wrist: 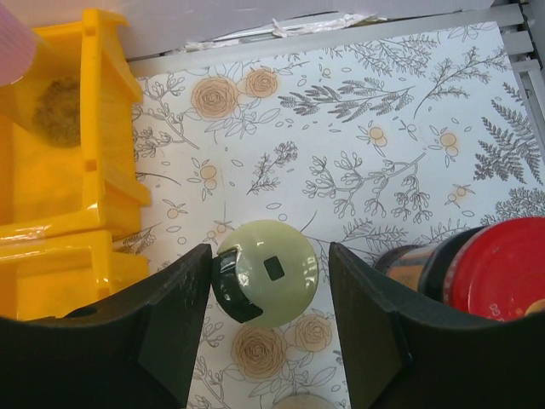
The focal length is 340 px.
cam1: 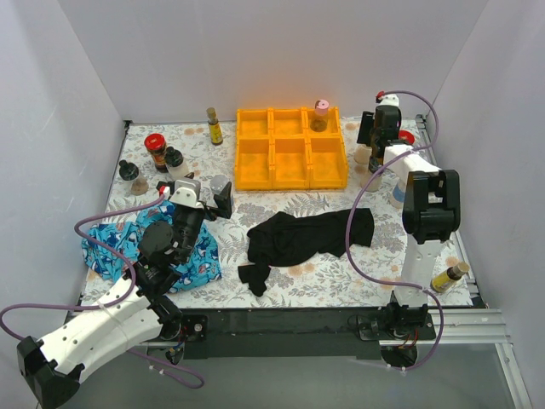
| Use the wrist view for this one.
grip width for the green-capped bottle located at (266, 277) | 4.6cm |
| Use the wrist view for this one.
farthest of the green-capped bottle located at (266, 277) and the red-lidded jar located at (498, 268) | the green-capped bottle |
